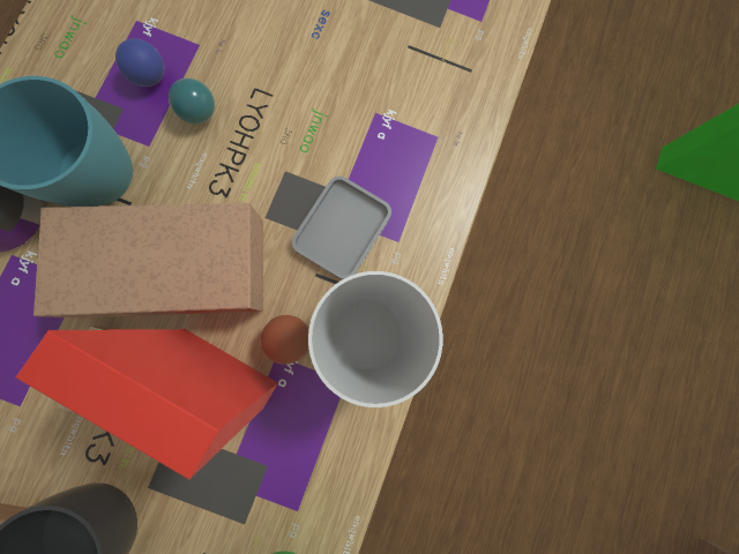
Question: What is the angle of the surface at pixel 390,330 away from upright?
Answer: 90°

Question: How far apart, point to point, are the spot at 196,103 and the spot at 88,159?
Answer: 10.4 cm

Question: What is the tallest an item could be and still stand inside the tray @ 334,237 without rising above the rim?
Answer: 0.8 cm

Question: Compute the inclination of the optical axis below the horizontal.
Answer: 82°

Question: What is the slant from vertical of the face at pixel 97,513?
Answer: 2°

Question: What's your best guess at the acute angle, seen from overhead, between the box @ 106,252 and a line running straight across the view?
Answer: 2°

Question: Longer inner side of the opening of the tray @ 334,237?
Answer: 7.9 cm

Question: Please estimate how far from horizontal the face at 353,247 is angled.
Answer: 0°

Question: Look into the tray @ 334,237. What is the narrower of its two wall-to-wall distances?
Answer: 6.1 cm

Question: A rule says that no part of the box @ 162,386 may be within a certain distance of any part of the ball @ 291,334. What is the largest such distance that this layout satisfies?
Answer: 1.8 cm

